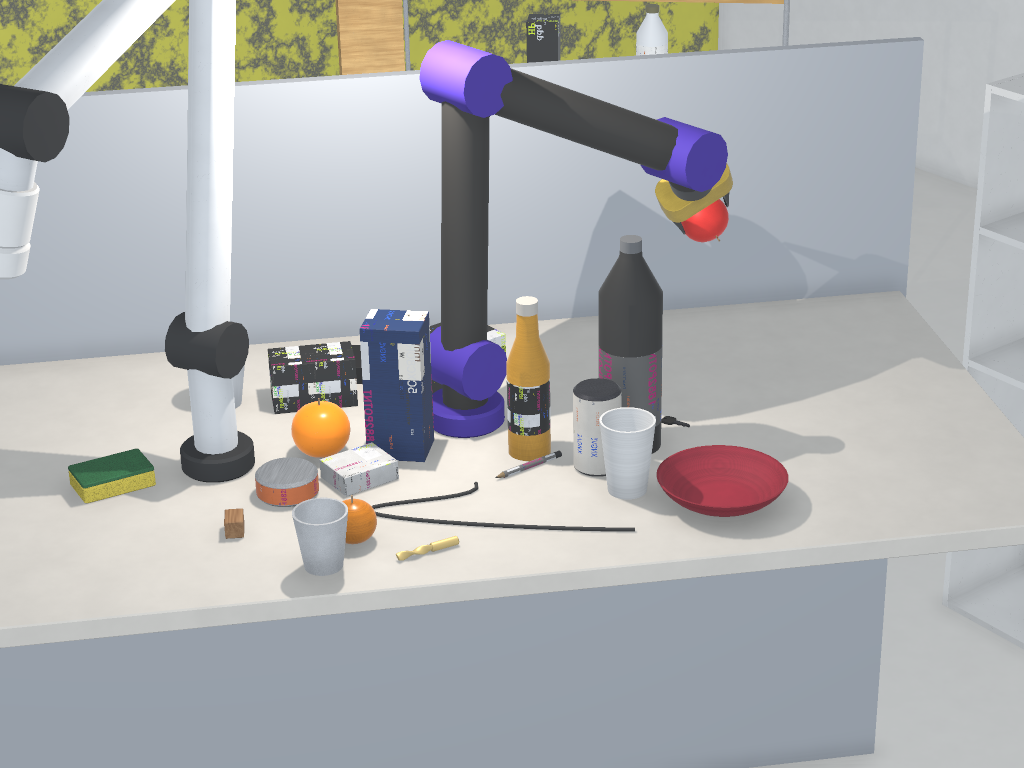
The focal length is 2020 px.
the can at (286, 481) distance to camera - 2.71 meters
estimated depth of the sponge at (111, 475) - 2.74 meters
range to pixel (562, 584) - 2.56 meters
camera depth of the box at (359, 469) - 2.75 meters
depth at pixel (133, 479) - 2.75 meters
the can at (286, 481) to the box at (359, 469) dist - 0.10 meters
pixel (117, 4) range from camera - 2.37 meters
